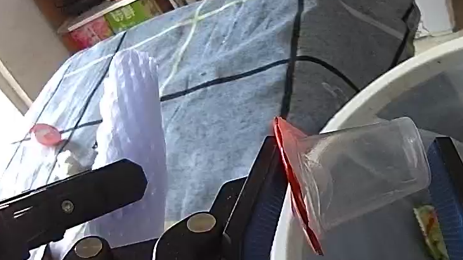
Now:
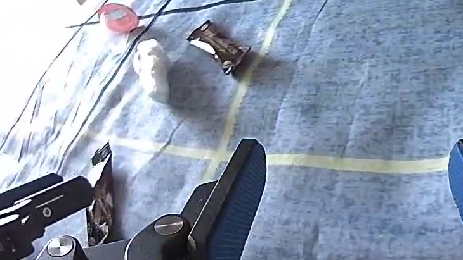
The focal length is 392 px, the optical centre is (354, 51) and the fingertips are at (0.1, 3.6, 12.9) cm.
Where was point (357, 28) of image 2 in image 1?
[193, 126]
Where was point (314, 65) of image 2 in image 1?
[165, 158]
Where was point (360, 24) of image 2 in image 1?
[195, 123]
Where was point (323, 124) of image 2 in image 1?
[168, 199]
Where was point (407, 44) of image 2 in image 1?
[221, 134]
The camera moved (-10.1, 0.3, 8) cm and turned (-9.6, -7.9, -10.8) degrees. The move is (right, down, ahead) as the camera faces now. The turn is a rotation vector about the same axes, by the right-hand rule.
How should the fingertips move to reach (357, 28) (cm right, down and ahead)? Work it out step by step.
Same point in image 1: (193, 126)
Lens distortion: too large to triangulate
Depth by eye ~ 25.7 cm
Right of the camera = (x - centre x) * depth / focal length = (357 - 354) * 25.7 / 392 = 0.2 cm
Down from the camera = (y - centre y) * depth / focal length = (28 - 51) * 25.7 / 392 = -1.5 cm
From the fingertips = (right, down, depth) - fingertips = (0.2, -1.5, 25.7) - (0.1, 3.6, 12.9) = (0.1, -5.1, 12.8) cm
Between the fingers? no
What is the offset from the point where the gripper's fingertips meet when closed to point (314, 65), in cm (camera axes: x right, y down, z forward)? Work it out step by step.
Same point in image 1: (165, 158)
Lens distortion: too large to triangulate
Depth by eye ~ 24.3 cm
Right of the camera = (x - centre x) * depth / focal length = (314 - 354) * 24.3 / 392 = -2.5 cm
Down from the camera = (y - centre y) * depth / focal length = (65 - 51) * 24.3 / 392 = 0.9 cm
From the fingertips = (right, down, depth) - fingertips = (-2.5, 0.9, 24.3) - (0.1, 3.6, 12.9) = (-2.6, -2.7, 11.4) cm
Between the fingers? no
